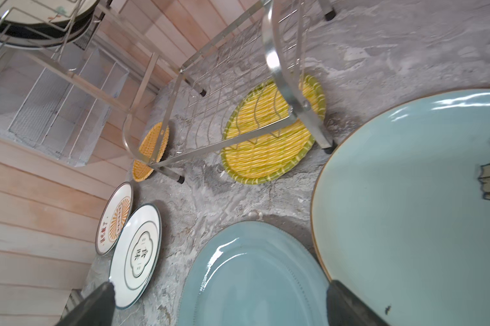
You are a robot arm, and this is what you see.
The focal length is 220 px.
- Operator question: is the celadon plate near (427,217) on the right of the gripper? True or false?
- True
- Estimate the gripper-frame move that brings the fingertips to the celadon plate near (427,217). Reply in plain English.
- It's 17.8 cm to the right, 2.8 cm down and 8.3 cm forward.
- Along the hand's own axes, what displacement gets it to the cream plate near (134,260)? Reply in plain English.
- In the end effector's own frame, reaching the cream plate near (134,260) takes a move of 18.2 cm to the left, 29.4 cm down and 28.4 cm forward.
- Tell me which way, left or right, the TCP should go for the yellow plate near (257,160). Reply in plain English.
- For the yellow plate near (257,160), it's right.
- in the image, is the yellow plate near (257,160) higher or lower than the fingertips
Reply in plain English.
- The yellow plate near (257,160) is higher in the image.
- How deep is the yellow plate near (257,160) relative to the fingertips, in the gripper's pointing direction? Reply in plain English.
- 23.7 cm or so.
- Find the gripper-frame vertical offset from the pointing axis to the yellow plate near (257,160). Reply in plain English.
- The up/down move of the end effector in its own frame that lines it up with the yellow plate near (257,160) is 4.9 cm down.
